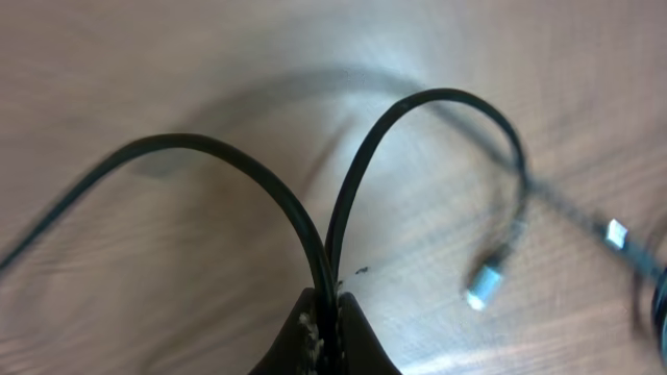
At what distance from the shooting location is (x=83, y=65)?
18.1 centimetres

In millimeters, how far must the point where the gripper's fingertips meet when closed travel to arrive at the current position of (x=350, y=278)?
110

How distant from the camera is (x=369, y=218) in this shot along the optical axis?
0.198 meters

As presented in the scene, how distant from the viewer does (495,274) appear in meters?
0.204

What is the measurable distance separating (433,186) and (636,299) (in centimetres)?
14.9

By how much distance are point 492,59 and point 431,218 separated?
0.095 meters

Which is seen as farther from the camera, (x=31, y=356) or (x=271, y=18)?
(x=31, y=356)

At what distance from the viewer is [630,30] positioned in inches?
7.31

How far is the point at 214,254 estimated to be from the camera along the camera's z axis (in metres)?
0.199

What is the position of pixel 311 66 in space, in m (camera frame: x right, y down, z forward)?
(-0.013, -0.067, 0.184)

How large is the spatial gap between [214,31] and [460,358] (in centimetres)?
24.2

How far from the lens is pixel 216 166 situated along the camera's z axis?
0.191m

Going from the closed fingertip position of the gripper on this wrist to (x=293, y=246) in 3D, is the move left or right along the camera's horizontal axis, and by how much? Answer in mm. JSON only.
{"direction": "left", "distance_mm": 23}

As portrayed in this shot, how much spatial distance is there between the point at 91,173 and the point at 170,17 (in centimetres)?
9.8

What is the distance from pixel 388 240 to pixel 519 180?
8.4 centimetres

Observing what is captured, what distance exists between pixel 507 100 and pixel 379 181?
8.5cm

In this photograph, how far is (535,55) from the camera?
0.611 feet

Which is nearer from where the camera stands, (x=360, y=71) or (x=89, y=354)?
(x=360, y=71)

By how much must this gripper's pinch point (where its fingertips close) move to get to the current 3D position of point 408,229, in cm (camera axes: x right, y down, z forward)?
(4.4, -0.9, 10.4)

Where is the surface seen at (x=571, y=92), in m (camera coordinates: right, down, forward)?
(0.134, -0.054, 0.190)

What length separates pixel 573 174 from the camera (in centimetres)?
19.7

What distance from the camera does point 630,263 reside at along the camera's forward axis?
20.5 centimetres

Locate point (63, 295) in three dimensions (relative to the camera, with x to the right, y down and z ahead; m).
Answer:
(-0.162, 0.064, 0.200)

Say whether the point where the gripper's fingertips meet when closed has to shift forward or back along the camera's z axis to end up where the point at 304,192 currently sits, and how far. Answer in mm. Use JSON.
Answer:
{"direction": "forward", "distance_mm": 99}
